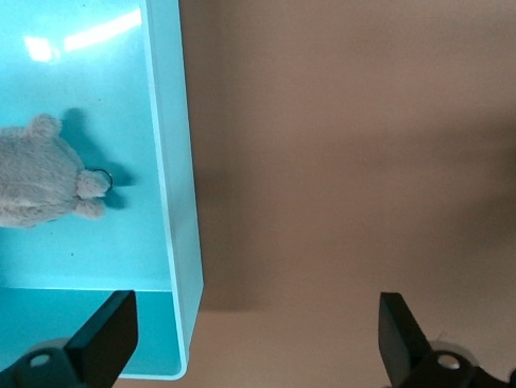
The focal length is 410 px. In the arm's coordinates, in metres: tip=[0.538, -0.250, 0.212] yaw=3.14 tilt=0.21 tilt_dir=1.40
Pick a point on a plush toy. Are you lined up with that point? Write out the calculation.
Plush toy: pixel (23, 179)
Going straight down, the gripper lands at: (280, 159)
Offset right in the picture ≈ -0.200 m
Offset up in the picture ≈ 0.004 m
Picture right, in the arm's axes = (cos(yaw), sin(yaw)) = (cos(3.14), sin(3.14)) = (-1.000, 0.002)
Picture up, in the arm's axes = (-sin(yaw), cos(yaw)) = (-0.002, -1.000)
Move = offset right · picture right + offset up · picture up = -0.200 · (-1.000, 0.002) + 0.004 · (-0.002, -1.000) = (0.200, -0.004) m
Target = tip + move = (0.538, -0.250) + (0.200, -0.004) = (0.738, -0.254) m
Distance to move = √(0.200² + (-0.004)²) = 0.200 m
Lined up (within 0.02 m)? 0.200 ≥ 0.02, so no
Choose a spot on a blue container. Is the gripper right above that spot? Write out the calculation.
Blue container: pixel (59, 24)
Going straight down, the gripper lands at: (280, 159)
Offset right in the picture ≈ -0.181 m
Offset up in the picture ≈ 0.120 m
Picture right, in the arm's axes = (cos(yaw), sin(yaw)) = (cos(3.14), sin(3.14)) = (-1.000, 0.002)
Picture up, in the arm's axes = (-sin(yaw), cos(yaw)) = (-0.002, -1.000)
Move = offset right · picture right + offset up · picture up = -0.181 · (-1.000, 0.002) + 0.120 · (-0.002, -1.000) = (0.181, -0.120) m
Target = tip + move = (0.538, -0.250) + (0.181, -0.120) = (0.719, -0.370) m
Distance to move = √(0.181² + (-0.120)²) = 0.217 m
Lined up (within 0.02 m)? 0.217 ≥ 0.02, so no
